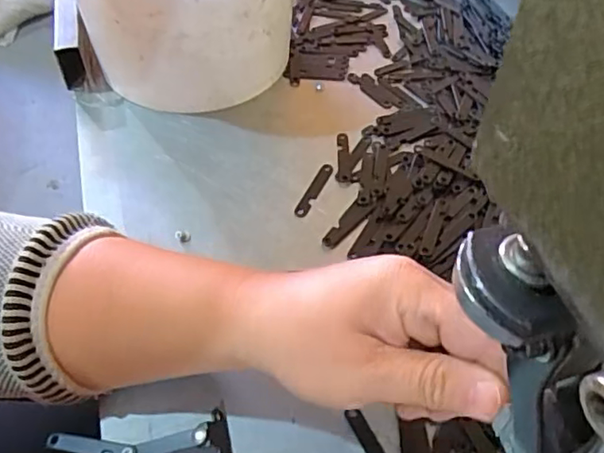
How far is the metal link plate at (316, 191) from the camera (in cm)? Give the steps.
Edges: (330, 164), (297, 217)
Physical span ≈ 4.4 cm
Apparent span = √((330 − 297)² + (217 − 164)²) = 62 px
Focal length ≈ 590 px
Depth = focal length × physical span ÷ apparent span = 590 × 4.4 ÷ 62 = 41.9 cm
